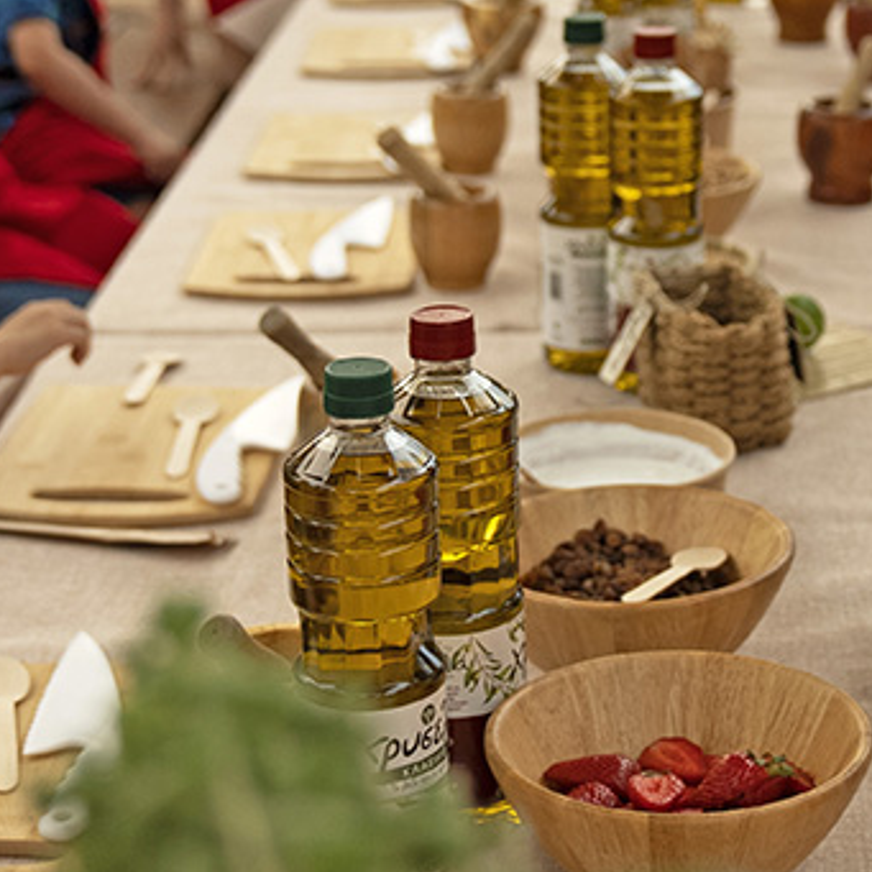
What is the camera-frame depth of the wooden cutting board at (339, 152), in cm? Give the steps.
Opposite edges: (250, 148), (434, 148)
Real size across the view ≈ 21.1 cm
Size in the image = 434 - 250 = 184 px
Focal length ≈ 2310 px
Depth = focal length × real size / size in the image = 2310 × 21.1 / 184 = 264.9 cm
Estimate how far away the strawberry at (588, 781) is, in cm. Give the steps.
Opposite edges: (542, 773), (629, 778)
Real size across the view ≈ 4.2 cm
Size in the image = √((629 - 542)² + (778 - 773)²) = 87 px
Depth = focal length × real size / size in the image = 2310 × 4.2 / 87 = 111.5 cm
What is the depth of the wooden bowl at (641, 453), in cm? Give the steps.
Opposite edges: (519, 450), (734, 444)
Real size across the view ≈ 15.3 cm
Size in the image = √((734 - 519)² + (450 - 444)²) = 215 px
Depth = focal length × real size / size in the image = 2310 × 15.3 / 215 = 164.4 cm
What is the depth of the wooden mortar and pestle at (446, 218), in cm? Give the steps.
Opposite edges: (395, 127), (450, 290)
Real size across the view ≈ 15.8 cm
Size in the image = √((450 - 395)² + (290 - 127)²) = 172 px
Depth = focal length × real size / size in the image = 2310 × 15.8 / 172 = 212.2 cm
